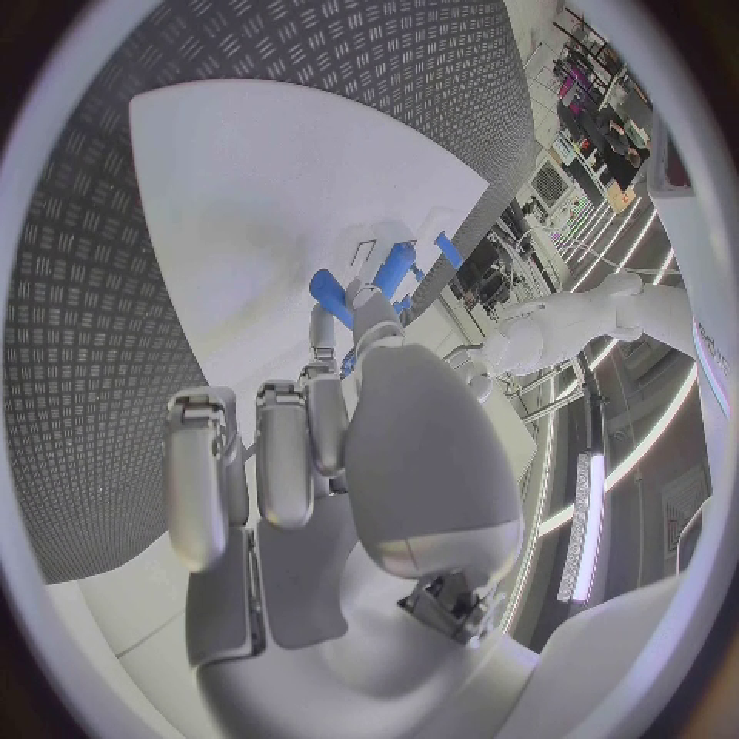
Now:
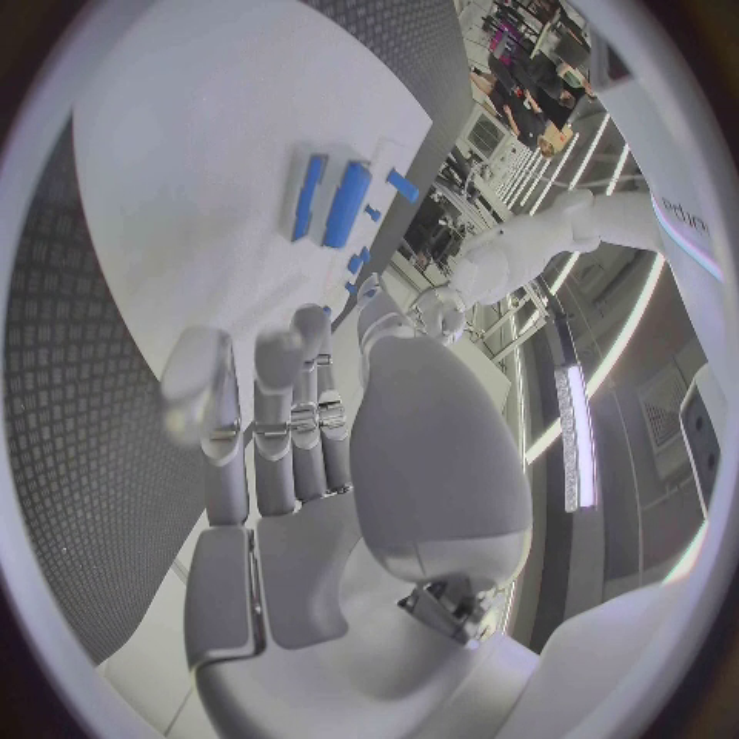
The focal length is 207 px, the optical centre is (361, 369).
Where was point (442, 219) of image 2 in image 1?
[495, 263]
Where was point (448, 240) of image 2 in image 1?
[499, 286]
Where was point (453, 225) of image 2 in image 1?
[505, 272]
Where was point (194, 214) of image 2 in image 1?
[252, 288]
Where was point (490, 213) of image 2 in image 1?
[541, 273]
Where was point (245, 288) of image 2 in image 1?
[290, 333]
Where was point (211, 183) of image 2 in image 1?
[267, 266]
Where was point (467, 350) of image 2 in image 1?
[496, 406]
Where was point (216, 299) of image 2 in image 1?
[264, 341]
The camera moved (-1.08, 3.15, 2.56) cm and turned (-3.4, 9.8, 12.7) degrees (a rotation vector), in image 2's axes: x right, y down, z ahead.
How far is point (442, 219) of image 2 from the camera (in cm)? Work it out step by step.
Match in image 1: (495, 263)
Lens distortion: too large to triangulate
Depth by eye ≈ 158.1 cm
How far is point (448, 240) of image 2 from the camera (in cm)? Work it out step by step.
Match in image 1: (499, 286)
Lens distortion: too large to triangulate
Depth by eye ≈ 171.7 cm
